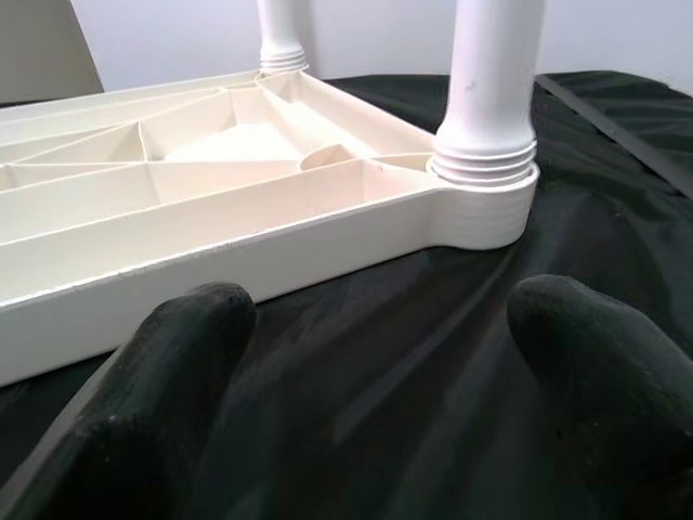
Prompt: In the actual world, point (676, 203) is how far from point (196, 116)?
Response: 34.5 cm

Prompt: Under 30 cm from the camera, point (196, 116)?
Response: No

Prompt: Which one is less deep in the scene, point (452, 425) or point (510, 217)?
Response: Point (452, 425)

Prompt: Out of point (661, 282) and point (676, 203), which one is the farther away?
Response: Point (676, 203)

